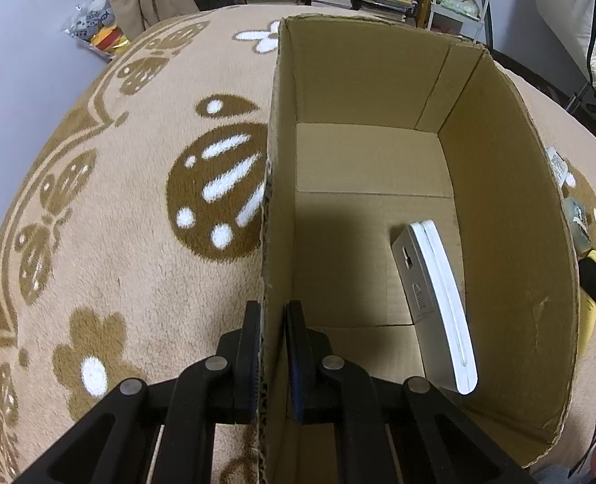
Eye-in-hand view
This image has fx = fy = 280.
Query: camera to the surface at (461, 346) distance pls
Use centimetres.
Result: From the lens, the surface at (461, 346) is about 12.6 centimetres away.
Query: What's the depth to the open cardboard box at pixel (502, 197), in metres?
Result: Relative to the camera, the open cardboard box at pixel (502, 197) sits at a depth of 0.142 metres.
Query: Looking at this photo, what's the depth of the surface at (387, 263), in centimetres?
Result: The surface at (387, 263) is at a depth of 18.8 centimetres.
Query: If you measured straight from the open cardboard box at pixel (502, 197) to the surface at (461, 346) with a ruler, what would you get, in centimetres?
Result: A straight line from the open cardboard box at pixel (502, 197) to the surface at (461, 346) would be 9.6 centimetres long.
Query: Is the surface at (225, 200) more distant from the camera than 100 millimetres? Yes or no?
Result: yes
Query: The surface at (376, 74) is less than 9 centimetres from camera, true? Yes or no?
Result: no
